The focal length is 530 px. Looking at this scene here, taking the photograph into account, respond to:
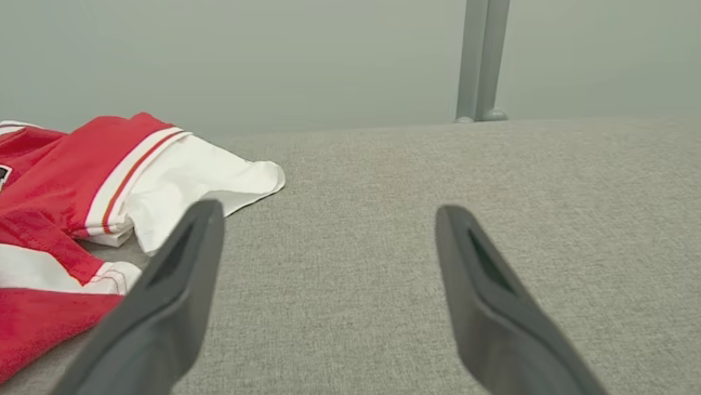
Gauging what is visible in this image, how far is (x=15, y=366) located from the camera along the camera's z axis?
227mm

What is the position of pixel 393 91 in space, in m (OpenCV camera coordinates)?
(0.062, -0.154, 0.776)

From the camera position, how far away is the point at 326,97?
768 millimetres

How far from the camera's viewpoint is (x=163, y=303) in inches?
2.91

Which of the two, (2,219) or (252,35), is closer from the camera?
(2,219)

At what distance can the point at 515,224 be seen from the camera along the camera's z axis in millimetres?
332

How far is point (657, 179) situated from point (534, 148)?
0.283 ft

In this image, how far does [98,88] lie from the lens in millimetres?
718

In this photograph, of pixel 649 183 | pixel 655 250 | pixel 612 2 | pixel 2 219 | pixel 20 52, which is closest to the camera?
pixel 2 219

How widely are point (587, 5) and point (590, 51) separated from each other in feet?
0.22

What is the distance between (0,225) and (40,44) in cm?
52.7

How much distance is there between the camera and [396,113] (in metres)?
0.79

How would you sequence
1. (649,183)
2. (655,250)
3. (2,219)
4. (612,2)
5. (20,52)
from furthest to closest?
(612,2)
(20,52)
(649,183)
(655,250)
(2,219)

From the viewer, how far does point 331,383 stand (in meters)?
0.23

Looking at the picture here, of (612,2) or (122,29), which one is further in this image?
(612,2)

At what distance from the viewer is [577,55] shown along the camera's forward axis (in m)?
0.80

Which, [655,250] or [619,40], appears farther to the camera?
[619,40]

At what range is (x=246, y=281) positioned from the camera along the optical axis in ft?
0.95

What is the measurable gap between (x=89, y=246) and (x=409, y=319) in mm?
198

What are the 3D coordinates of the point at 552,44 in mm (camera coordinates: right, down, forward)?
(290, -220, 782)

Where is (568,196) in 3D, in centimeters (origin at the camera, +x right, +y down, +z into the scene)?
(14.4, -0.1, 36.2)

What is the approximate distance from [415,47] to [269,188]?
0.46 meters

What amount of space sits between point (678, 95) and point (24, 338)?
0.93 meters
